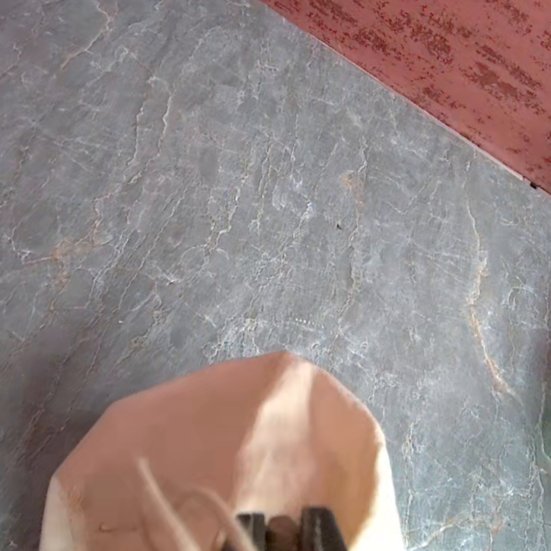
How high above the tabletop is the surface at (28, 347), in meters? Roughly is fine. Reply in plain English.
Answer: Measured up from the tabletop, the surface at (28, 347) is at 0.00 meters.
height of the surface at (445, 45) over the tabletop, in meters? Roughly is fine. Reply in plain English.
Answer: Measured up from the tabletop, the surface at (445, 45) is at 0.03 meters.
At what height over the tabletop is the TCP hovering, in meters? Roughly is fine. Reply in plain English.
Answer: The tool tip's height over the tabletop is 0.25 meters.
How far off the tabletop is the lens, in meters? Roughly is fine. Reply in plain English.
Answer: The camera is 0.35 meters above the tabletop.
